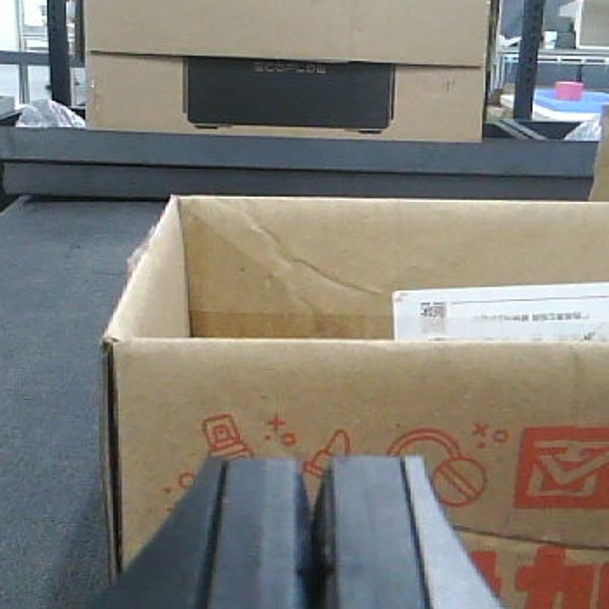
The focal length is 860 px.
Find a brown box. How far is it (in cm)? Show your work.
Pixel: (300, 20)
Opposite edges: (86, 31), (484, 44)
Size in the image = √((484 − 86)² + (44 − 31)²) = 398 px
Actual size ≈ 47.5 cm
Distance = focal length × actual size / size in the image = 860 × 47.5 / 398 = 102.6 cm
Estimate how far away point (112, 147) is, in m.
0.989
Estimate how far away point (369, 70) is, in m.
1.046
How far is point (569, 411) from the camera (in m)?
0.217
